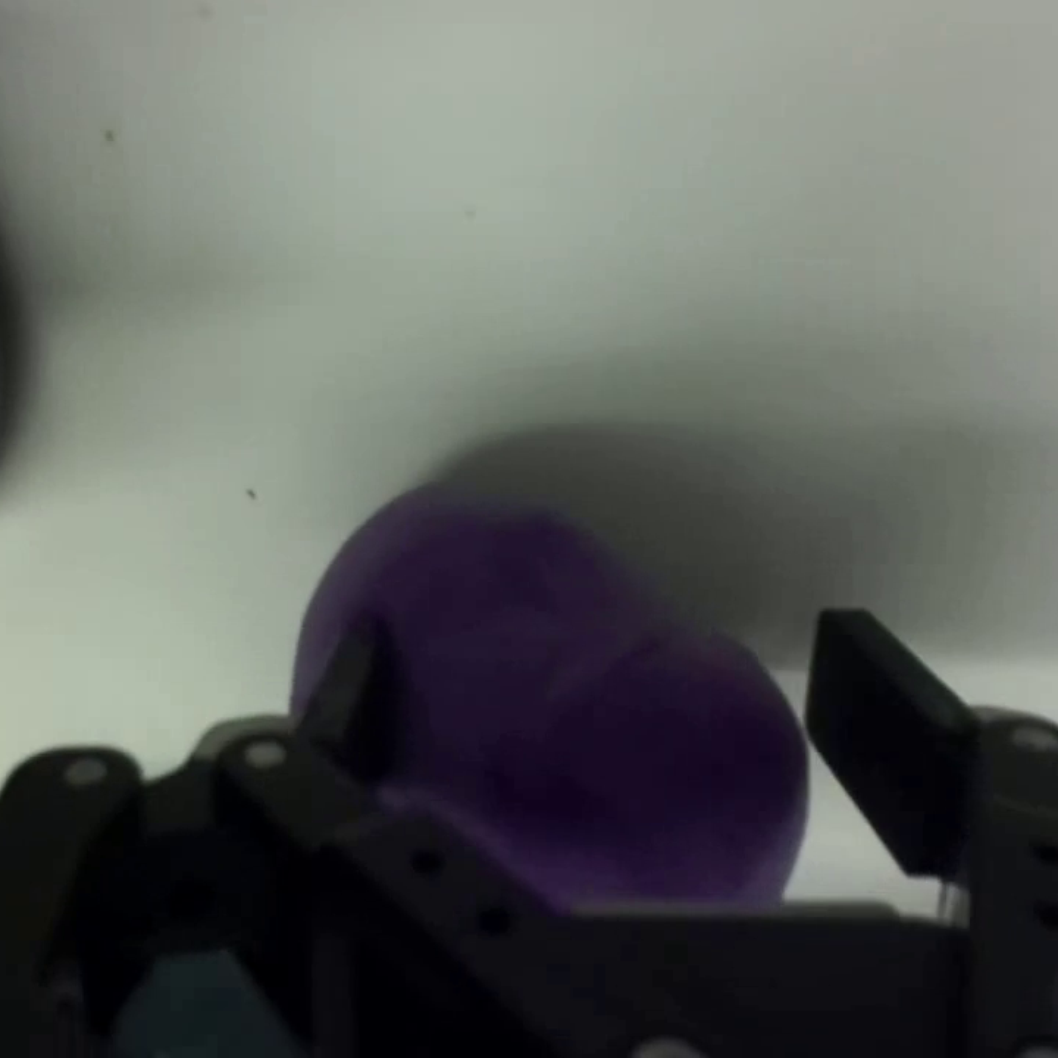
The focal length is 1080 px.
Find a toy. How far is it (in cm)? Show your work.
Location: (529, 689)
Opposite edges: (331, 565), (796, 862)
Size in pixels = √((796 - 331)² + (862 - 565)²) = 552 px
Actual size ≈ 7.9 cm
Depth = focal length × actual size / size in pixels = 1080 × 7.9 / 552 = 15.5 cm
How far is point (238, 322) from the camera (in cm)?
18.7
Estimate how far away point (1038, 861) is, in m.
0.092
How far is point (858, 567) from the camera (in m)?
0.173
